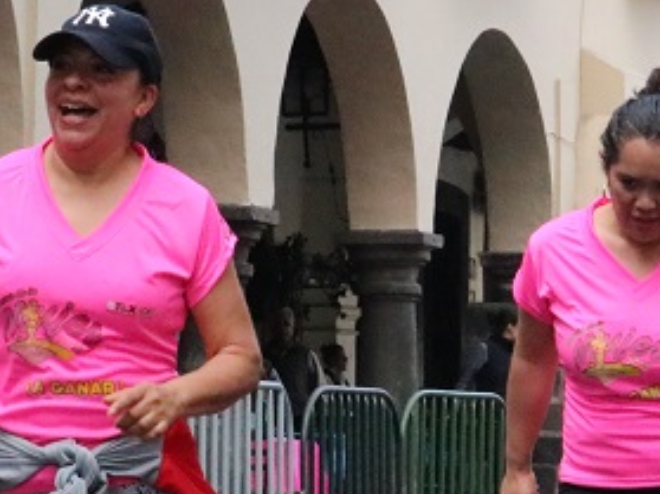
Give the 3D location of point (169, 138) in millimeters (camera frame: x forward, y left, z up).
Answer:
(19867, 922, 624)

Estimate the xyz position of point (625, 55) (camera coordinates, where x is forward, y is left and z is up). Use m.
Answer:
(26.51, -2.28, 1.48)

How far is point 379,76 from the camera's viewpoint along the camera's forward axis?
73.1 feet

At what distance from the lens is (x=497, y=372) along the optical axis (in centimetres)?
2302

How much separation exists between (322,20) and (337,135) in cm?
578

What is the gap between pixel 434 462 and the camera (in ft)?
58.4

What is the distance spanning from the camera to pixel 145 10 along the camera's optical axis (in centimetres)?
2039

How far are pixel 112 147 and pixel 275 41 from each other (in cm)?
1382

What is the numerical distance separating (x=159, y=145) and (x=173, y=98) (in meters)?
4.85

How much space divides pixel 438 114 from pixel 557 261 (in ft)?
49.9

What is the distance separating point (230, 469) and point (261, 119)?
5.14 metres

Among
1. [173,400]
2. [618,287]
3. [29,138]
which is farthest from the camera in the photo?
[29,138]

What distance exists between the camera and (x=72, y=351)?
6.35m

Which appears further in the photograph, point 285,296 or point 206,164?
point 285,296

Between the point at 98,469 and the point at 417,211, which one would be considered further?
the point at 417,211

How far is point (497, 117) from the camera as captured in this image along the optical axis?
25211mm

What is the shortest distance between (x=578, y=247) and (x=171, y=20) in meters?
12.3

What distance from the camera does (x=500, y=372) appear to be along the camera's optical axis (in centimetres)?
2291

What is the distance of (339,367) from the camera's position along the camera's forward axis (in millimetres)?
25906

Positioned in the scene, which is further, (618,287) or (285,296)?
(285,296)

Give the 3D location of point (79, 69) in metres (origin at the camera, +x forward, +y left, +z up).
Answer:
(6.37, 0.46, 0.33)

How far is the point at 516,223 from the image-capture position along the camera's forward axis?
25205mm

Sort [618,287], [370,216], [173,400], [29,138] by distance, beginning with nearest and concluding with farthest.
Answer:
[173,400], [618,287], [29,138], [370,216]
